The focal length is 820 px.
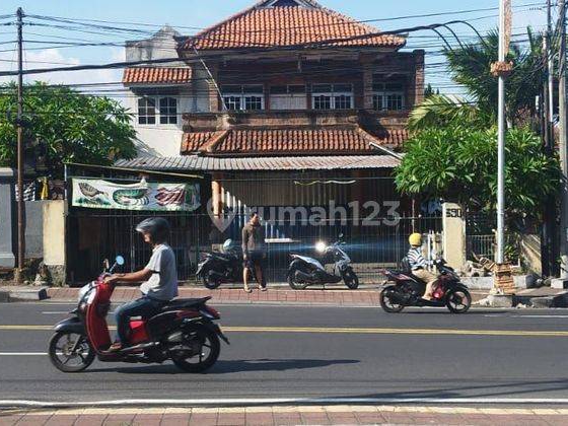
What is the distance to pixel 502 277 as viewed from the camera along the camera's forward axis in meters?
17.0

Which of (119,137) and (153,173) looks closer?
(153,173)

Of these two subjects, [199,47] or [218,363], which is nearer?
[218,363]

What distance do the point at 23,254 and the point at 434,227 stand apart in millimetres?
9755

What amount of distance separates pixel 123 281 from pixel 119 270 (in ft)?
33.1

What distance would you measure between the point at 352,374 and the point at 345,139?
17.8 metres

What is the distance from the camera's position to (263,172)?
73.5 ft

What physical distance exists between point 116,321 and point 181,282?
10.9 m

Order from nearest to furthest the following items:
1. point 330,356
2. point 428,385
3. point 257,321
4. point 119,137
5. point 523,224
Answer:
1. point 428,385
2. point 330,356
3. point 257,321
4. point 523,224
5. point 119,137

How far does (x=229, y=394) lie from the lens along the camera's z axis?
7897mm

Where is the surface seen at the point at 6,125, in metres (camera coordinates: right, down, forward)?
(-8.21, -2.60, 24.61)

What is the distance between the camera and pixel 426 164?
1902 centimetres

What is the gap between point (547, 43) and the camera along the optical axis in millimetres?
19204

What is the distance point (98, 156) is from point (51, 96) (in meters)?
2.93

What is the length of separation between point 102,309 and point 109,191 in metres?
11.1

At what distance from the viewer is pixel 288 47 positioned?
79.7 ft

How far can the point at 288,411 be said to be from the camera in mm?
7048

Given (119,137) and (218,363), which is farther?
(119,137)

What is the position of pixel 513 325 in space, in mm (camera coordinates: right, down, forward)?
(3644, 1778, 12988)

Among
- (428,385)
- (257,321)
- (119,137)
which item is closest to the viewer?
(428,385)

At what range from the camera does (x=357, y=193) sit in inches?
944

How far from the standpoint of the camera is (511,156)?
18820 mm

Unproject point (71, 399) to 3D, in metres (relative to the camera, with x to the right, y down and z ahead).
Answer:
(-1.96, 1.72, 7.66)
